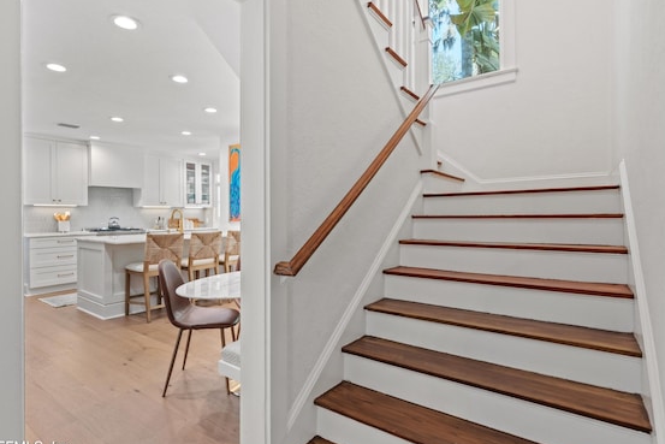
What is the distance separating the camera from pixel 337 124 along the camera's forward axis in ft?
5.85

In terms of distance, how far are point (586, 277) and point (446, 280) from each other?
25.7 inches

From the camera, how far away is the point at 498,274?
6.58 ft

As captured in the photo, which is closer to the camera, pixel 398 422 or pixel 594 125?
pixel 398 422

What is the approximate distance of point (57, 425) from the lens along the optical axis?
2018mm

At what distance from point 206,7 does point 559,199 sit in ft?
8.54

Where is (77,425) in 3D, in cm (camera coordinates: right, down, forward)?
(-147, 117, 202)

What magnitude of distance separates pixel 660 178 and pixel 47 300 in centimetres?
645

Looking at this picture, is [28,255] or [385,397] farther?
[28,255]

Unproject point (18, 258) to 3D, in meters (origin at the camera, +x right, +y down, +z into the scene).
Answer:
(-0.72, 0.08, 0.79)

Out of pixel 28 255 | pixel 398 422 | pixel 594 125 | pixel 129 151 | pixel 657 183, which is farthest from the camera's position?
pixel 129 151

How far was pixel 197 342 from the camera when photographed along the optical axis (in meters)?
3.29

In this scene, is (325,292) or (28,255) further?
(28,255)

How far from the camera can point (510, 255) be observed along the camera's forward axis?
78.2 inches

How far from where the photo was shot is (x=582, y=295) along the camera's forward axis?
63.4 inches

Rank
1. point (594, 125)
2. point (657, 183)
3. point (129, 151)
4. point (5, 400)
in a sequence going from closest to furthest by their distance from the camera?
point (5, 400)
point (657, 183)
point (594, 125)
point (129, 151)

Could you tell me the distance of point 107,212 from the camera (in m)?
7.01

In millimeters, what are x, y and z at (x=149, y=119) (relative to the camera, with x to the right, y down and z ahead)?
(-2676, -1499, 5030)

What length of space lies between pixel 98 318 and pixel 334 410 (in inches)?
144

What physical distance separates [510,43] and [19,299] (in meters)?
3.92

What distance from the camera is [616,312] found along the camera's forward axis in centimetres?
155

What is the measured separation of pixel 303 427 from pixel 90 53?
330cm

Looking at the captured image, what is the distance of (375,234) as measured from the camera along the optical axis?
2128 millimetres
